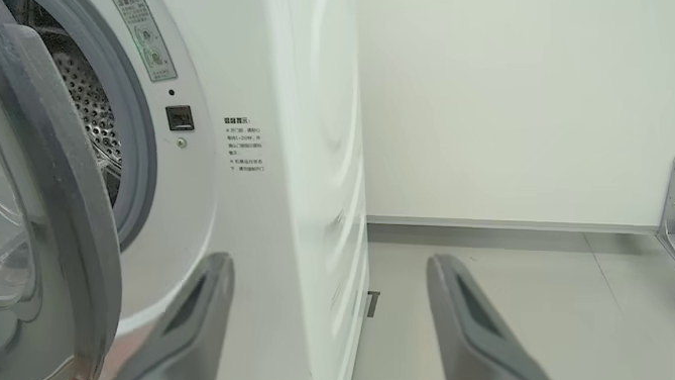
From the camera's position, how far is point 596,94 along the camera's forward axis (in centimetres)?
87.9

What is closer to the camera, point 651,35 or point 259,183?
point 259,183

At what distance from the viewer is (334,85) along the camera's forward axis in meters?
0.590

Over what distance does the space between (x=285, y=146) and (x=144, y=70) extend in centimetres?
12.6

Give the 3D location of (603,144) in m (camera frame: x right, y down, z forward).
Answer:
(0.461, -0.078, 0.912)

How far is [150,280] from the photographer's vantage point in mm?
476

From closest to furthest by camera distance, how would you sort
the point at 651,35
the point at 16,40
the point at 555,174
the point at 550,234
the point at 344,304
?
the point at 16,40 → the point at 344,304 → the point at 651,35 → the point at 555,174 → the point at 550,234

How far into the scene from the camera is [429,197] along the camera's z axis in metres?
1.014

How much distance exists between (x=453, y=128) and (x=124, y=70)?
2.184ft

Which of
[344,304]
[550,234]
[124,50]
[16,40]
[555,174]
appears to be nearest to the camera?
[16,40]

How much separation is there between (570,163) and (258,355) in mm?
708

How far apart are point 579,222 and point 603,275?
0.361 feet

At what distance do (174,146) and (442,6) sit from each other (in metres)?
0.600

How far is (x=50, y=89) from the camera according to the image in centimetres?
26.1

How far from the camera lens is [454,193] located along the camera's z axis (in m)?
1.000

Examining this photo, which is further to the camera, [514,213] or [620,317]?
[514,213]

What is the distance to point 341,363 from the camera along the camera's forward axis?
62.6 centimetres

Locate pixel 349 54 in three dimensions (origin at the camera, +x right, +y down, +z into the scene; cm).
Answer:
(1.3, -18.4, 71.5)

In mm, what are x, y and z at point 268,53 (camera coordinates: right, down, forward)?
(-49, -95, 363)

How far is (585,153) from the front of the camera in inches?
36.37

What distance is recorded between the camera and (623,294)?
90.5 centimetres

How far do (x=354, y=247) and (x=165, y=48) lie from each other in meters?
0.432

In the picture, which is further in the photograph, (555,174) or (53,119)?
(555,174)
